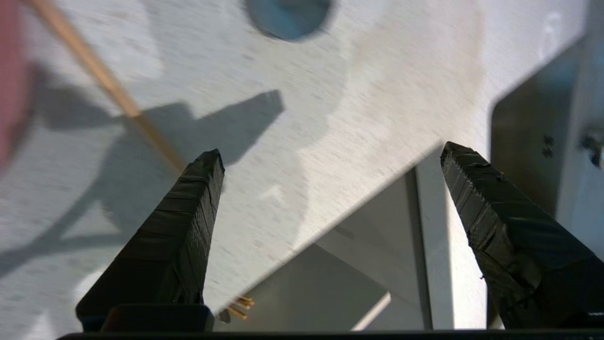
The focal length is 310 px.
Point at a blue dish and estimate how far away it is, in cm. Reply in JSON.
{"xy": [287, 17], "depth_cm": 16.7}
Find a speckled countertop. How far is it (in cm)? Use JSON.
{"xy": [331, 94], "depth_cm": 21.0}
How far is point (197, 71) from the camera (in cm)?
15.7
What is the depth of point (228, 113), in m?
0.172
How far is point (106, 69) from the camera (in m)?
0.137
